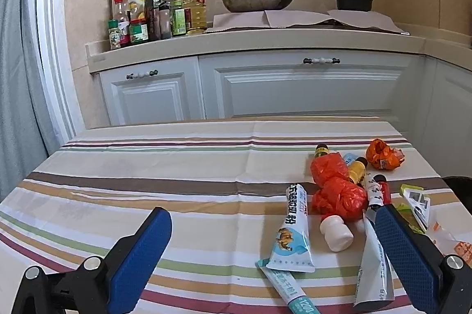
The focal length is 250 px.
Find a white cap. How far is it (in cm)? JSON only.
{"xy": [337, 233], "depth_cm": 22.5}
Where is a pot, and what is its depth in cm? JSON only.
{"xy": [353, 0], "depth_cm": 91.6}
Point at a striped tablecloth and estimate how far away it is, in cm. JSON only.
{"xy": [146, 176], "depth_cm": 35.7}
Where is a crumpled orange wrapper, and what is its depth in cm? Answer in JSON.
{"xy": [383, 153], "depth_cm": 34.0}
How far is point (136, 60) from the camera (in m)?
0.725
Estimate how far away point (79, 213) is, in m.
0.267
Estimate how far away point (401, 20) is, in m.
1.060
